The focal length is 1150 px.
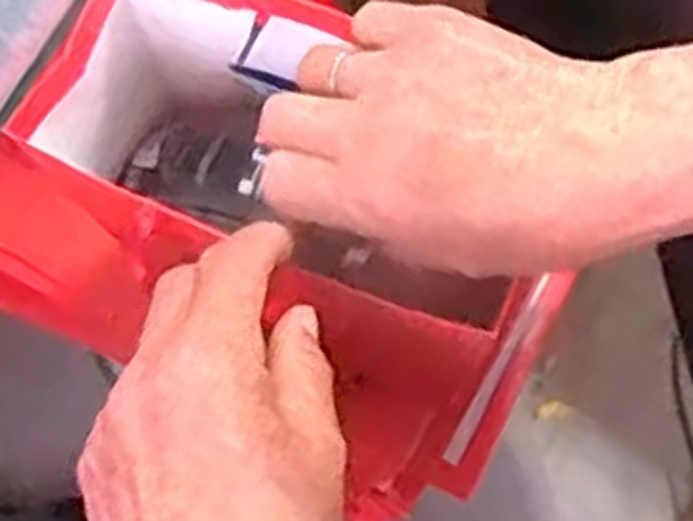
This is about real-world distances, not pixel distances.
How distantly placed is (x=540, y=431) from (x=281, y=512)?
517 mm

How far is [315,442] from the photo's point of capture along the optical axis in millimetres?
334

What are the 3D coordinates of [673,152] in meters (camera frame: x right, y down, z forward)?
(0.096, -0.032, 0.335)

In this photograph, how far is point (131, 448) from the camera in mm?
325

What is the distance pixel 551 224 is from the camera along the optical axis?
1.154 feet

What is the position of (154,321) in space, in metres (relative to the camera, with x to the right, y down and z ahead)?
(-0.059, 0.018, 0.352)

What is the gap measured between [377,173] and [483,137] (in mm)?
35

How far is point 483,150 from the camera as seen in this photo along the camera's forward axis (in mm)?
351

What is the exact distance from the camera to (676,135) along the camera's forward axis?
0.333 meters

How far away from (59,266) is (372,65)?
0.355 meters

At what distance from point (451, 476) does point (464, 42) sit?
38.5 cm

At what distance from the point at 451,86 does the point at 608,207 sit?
61 millimetres

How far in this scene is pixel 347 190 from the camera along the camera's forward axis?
36.5 centimetres

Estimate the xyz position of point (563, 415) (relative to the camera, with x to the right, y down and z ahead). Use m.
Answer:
(0.152, 0.108, 0.806)

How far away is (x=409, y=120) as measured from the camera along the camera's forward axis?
0.355 meters

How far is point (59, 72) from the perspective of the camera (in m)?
0.427

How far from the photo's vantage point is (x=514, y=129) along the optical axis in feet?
1.152
